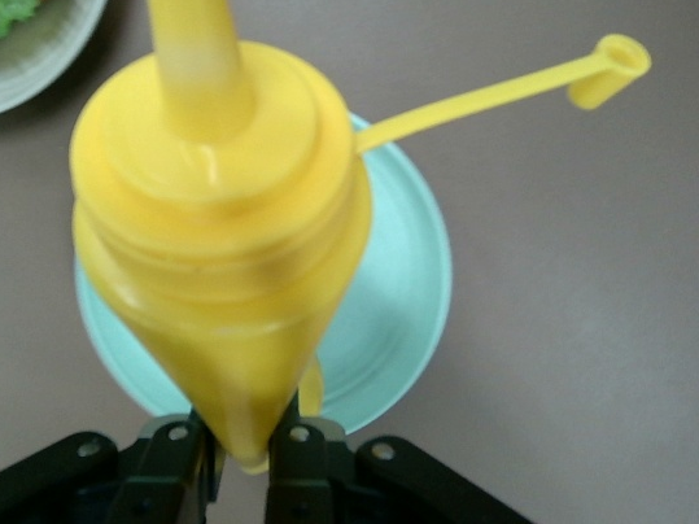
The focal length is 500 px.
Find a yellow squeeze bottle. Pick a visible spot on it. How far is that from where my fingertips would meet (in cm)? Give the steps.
Where the fingertips would meet: at (254, 397), depth: about 16.4 cm
Yellow squeeze bottle: at (222, 209), depth: about 7.2 cm
Ahead = object depth - fingertip depth = 7.2 - 16.4 = -9.2 cm
Right of the fingertips: about 0.2 cm
Down from the fingertips: about -6.1 cm
Distance = sqrt(ahead^2 + right^2 + down^2) = sqrt((-9.2)^2 + 0.2^2 + (-6.1)^2) = 11.0 cm
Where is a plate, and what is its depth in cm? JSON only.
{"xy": [26, 60], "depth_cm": 26.4}
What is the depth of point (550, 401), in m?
0.297
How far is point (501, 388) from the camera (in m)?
0.298
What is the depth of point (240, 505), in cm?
32.4
